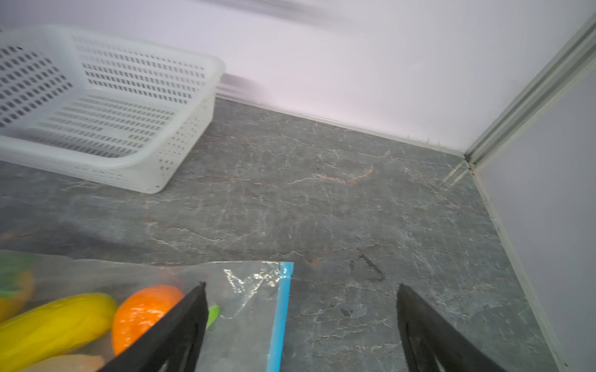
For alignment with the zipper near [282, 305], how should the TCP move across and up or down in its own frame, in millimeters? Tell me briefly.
You'd move 18 millimetres left and 117 millimetres down.

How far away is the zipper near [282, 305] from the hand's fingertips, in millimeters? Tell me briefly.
About 140 millimetres.

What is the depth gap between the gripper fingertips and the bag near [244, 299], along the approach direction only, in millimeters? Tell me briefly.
100 millimetres along the approach axis.

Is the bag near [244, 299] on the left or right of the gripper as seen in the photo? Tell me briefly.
Left!

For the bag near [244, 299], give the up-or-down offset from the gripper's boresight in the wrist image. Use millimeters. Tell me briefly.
That's 143 millimetres down, gripper frame.

